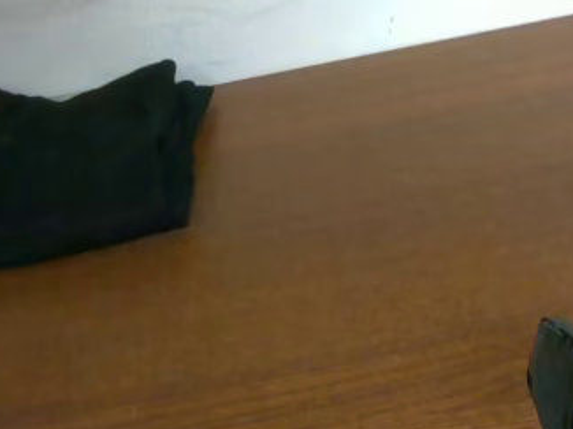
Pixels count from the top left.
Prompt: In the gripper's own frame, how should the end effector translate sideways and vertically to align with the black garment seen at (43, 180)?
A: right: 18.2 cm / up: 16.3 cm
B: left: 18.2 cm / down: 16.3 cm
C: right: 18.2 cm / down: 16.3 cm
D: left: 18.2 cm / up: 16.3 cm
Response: B

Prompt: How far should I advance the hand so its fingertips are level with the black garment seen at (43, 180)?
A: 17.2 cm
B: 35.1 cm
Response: B

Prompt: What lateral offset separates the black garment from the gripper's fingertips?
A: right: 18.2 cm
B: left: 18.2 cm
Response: B

